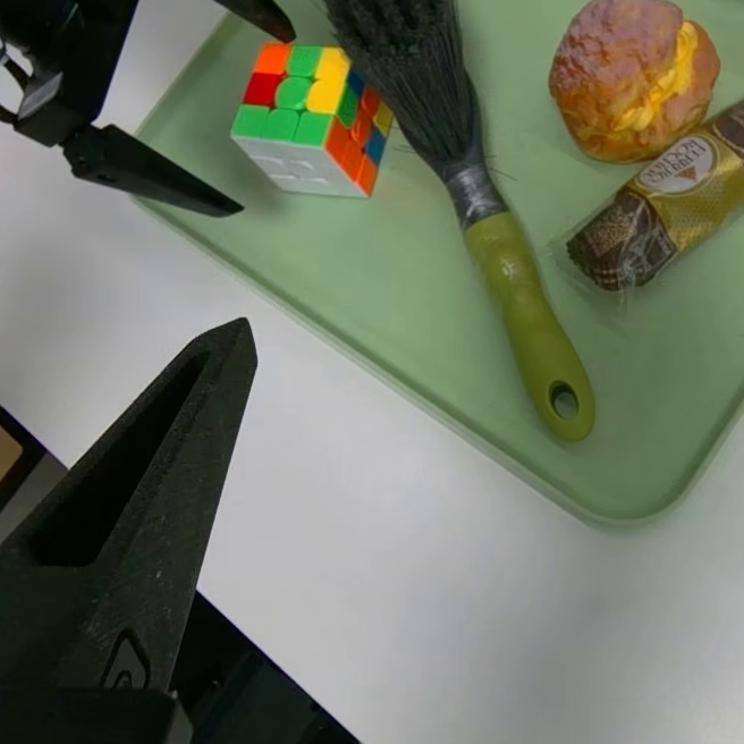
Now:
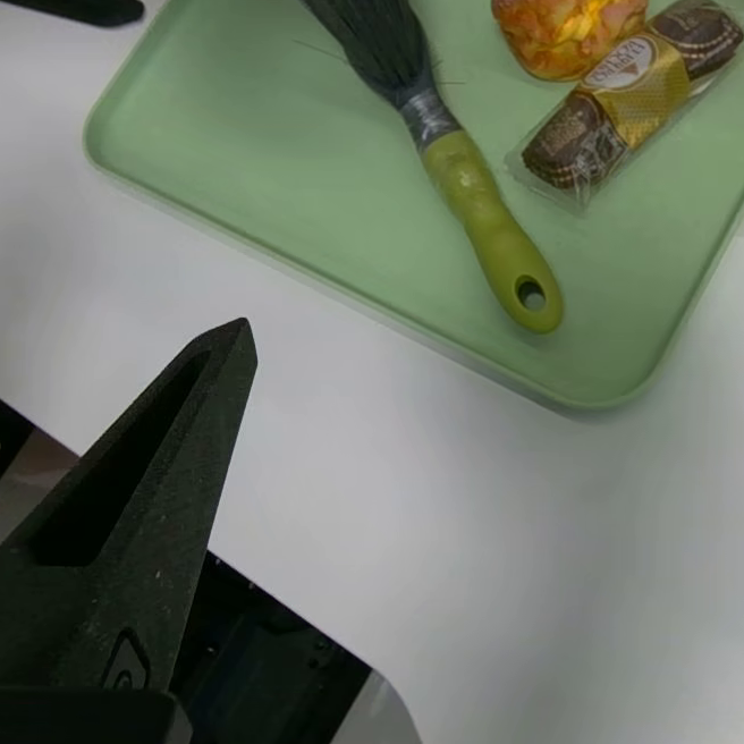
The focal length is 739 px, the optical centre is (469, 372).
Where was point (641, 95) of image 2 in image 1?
[696, 201]
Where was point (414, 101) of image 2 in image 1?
[461, 176]
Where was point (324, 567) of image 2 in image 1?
[333, 648]
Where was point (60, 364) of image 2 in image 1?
[85, 400]
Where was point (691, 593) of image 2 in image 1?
[698, 727]
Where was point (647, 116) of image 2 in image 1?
[700, 220]
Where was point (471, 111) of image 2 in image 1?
[519, 185]
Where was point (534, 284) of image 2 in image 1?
[568, 389]
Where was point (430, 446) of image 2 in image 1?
[448, 537]
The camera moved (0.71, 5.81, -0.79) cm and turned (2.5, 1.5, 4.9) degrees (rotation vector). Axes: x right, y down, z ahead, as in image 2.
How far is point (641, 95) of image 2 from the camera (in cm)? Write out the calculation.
In image 1: (696, 201)
Lens distortion: small
Without the rotation = (696, 201) rotated by (-2.5, -1.5, -4.9) degrees = (659, 218)
Parallax in y = 218 - 95 = 123 px
Pixels from centre = 218 - 372 = -154 px
Depth = (focal length · move down - pixels from centre · move ahead) / parallax = (739 · 5.81 - (-154) · (-0.79)) / 123 = (4293.59 - 121.66) / 123 = 4171.93 / 123 = 33.9 cm
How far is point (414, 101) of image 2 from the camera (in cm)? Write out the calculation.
In image 1: (461, 176)
Lens distortion: small
Without the rotation = (461, 176) rotated by (-2.5, -1.5, -4.9) degrees = (427, 212)
Parallax in y = 212 - 101 = 111 px
Pixels from centre = 212 - 372 = -160 px
Depth = (focal length · move down - pixels from centre · move ahead) / parallax = (739 · 5.81 - (-160) · (-0.79)) / 111 = (4293.59 - 126.4) / 111 = 4167.19 / 111 = 37.5 cm
